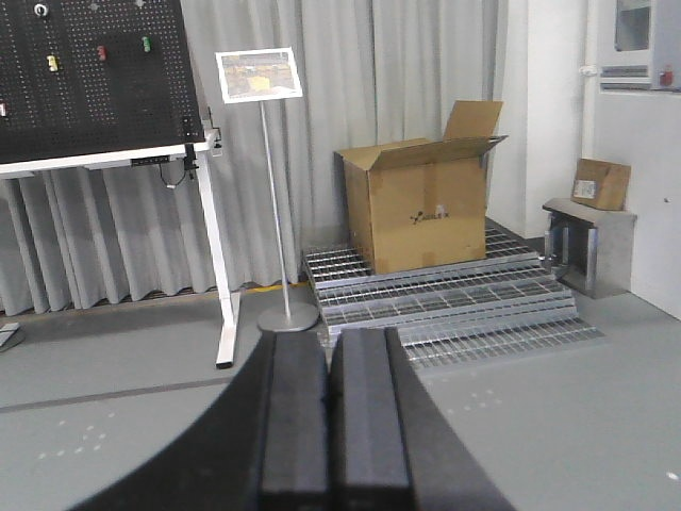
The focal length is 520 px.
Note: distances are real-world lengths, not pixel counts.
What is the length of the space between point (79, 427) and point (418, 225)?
1.421m

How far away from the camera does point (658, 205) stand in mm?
2102

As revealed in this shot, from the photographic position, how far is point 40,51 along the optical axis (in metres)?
1.702

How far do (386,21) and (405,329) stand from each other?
4.830 ft

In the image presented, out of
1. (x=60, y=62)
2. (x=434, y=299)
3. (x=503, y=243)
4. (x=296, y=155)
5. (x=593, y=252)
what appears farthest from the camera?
(x=296, y=155)

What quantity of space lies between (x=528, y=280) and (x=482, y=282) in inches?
7.24

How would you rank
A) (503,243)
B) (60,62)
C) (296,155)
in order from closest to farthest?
1. (60,62)
2. (503,243)
3. (296,155)

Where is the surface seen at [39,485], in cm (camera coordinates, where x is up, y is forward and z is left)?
(-71.2, 148.1, 81.0)

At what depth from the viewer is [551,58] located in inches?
99.44

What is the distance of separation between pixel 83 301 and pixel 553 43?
101.50 inches

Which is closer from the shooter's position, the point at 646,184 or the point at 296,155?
the point at 646,184

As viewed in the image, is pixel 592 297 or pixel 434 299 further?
pixel 592 297

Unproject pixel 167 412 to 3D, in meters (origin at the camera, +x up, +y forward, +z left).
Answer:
(-0.600, 1.761, 0.536)

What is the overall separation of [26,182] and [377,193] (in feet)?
5.320

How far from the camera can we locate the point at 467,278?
7.265 ft

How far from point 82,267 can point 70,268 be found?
0.051 metres

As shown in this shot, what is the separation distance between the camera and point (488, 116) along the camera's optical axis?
2159 mm

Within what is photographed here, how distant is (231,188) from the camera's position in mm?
2579

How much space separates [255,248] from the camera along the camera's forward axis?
2.640m

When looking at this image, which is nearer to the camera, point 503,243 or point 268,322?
point 268,322

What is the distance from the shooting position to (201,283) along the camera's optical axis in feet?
8.707

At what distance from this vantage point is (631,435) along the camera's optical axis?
1472 mm

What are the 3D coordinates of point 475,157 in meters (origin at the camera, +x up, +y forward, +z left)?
(0.304, 2.119, -0.589)
